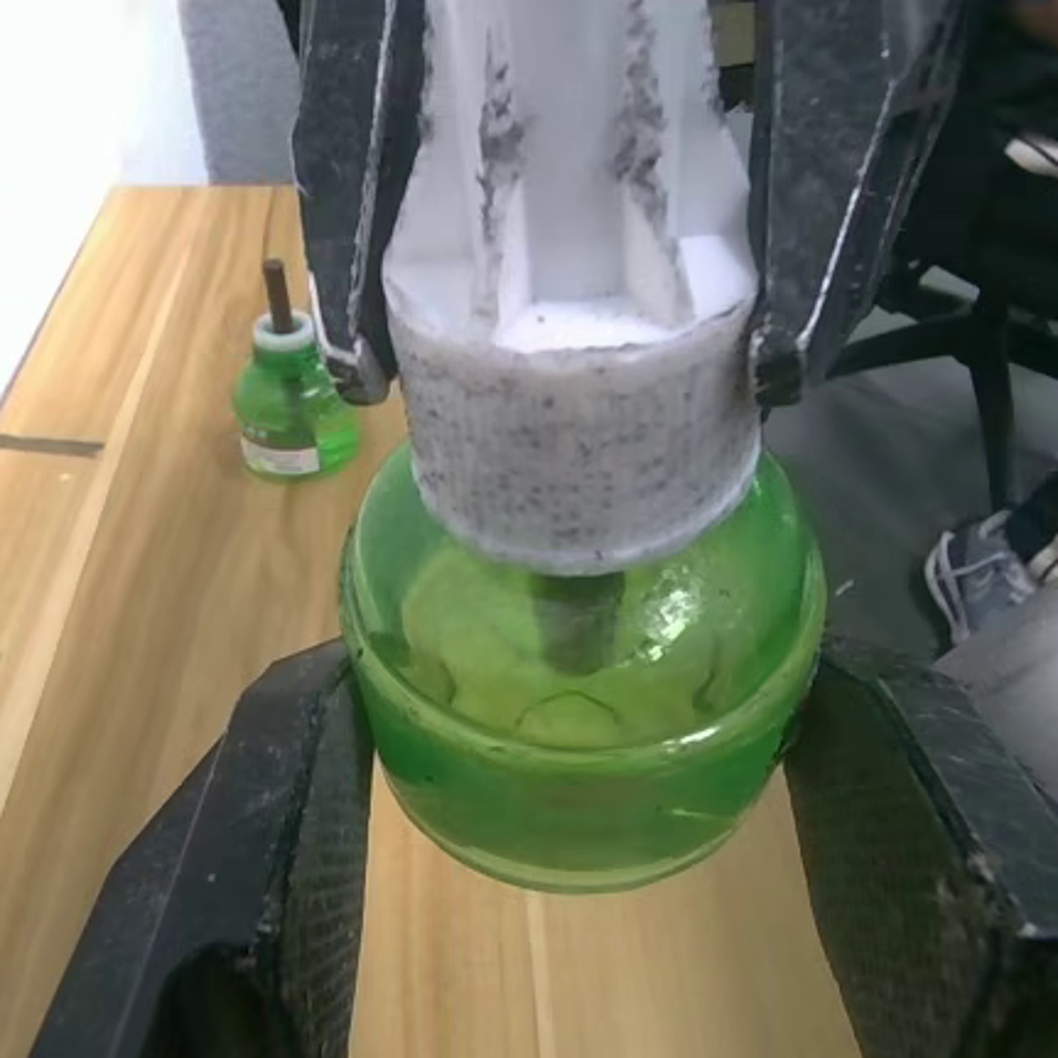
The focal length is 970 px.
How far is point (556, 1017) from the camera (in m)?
0.214
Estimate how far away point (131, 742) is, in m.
0.264
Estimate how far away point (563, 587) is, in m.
0.069
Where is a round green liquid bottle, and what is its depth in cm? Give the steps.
Pixel: (580, 730)
Endpoints: (357, 666), (808, 678)
Size in pixels = √((808 - 357)² + (678 - 666)²) = 451 px
Real size ≈ 3.7 cm
Depth = focal length · real size / size in pixels = 970 · 3.7 / 451 = 8.0 cm
